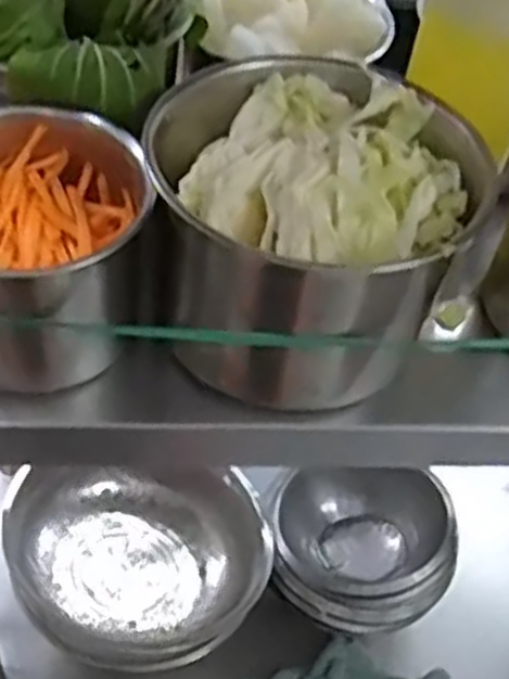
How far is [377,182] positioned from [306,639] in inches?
19.80

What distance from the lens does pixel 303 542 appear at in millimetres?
759

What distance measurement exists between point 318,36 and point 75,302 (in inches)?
8.70

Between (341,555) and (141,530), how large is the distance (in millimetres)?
180

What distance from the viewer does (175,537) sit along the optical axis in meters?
0.76

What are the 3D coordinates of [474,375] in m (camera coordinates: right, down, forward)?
(0.124, 0.022, 0.499)

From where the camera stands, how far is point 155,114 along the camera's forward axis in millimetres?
405

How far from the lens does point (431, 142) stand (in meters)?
0.44

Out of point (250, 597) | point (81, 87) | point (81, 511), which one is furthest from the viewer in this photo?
point (81, 511)

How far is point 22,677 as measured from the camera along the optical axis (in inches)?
27.53

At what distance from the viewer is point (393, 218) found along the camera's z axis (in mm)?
404

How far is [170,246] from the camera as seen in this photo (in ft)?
1.33

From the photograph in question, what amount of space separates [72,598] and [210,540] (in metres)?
0.13

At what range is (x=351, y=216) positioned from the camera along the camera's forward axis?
404 mm

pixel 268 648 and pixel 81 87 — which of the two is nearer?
pixel 81 87

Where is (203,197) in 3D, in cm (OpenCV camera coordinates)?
(-2.6, -6.9, 43.1)

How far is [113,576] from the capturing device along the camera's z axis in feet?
2.38

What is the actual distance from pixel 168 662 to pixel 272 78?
0.44 metres

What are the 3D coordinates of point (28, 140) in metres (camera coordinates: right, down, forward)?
(-0.112, -0.097, 0.426)

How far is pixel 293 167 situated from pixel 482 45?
4.20 inches

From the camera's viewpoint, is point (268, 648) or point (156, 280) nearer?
point (156, 280)

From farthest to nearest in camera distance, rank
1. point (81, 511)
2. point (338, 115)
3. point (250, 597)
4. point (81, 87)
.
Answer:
point (81, 511)
point (250, 597)
point (338, 115)
point (81, 87)

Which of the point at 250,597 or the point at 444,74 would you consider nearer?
the point at 444,74
